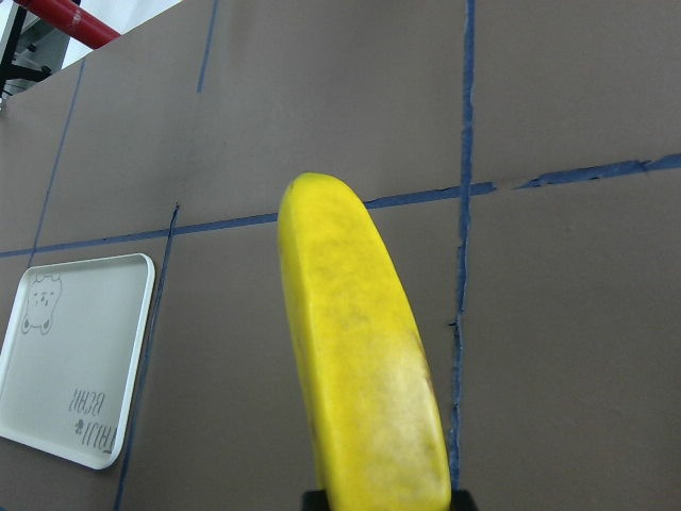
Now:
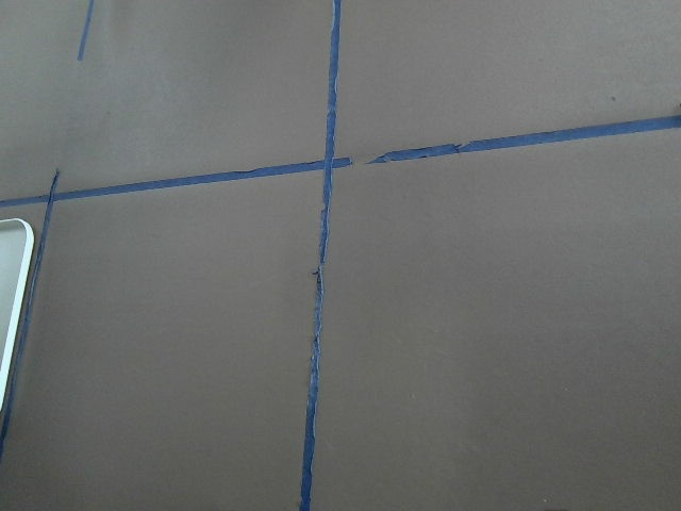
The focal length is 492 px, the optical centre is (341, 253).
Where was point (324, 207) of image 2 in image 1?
[460, 243]
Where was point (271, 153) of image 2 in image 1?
[396, 180]
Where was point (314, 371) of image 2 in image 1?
[453, 447]
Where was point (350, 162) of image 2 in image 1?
[493, 187]
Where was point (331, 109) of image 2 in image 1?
[466, 125]
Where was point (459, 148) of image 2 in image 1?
[646, 165]
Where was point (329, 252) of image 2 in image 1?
[469, 299]
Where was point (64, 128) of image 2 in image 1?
[184, 161]
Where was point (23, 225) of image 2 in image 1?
[145, 259]
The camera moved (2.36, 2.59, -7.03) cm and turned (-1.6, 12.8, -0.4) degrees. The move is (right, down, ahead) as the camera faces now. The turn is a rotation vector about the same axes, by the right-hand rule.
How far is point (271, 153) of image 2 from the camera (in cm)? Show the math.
In image 1: (396, 180)
Lens distortion: small
Corrected for the turn = (396, 180) rotated by (1.6, -12.8, 0.4) degrees = (286, 166)
Shift in x = 286 - 271 = 15 px
Pixels from centre = 286 - 341 = -55 px
Depth = (focal length * move right - pixels from centre * move ahead) / shift = (492 * 2.36 - (-55) * (-7.03)) / 15 = (1161.12 - 386.65) / 15 = 774.47 / 15 = 51.6 cm
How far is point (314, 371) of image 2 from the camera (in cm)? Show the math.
In image 1: (453, 447)
Lens distortion: small
Corrected for the turn = (453, 447) rotated by (1.6, -12.8, 0.4) degrees = (339, 427)
Shift in y = 427 - 371 = 56 px
Pixels from centre = 427 - 253 = 174 px
Depth = (focal length * move down - pixels from centre * move ahead) / shift = (492 * 2.59 - 174 * (-7.03)) / 56 = (1274.28 - (-1223.22)) / 56 = 2497.5 / 56 = 44.6 cm
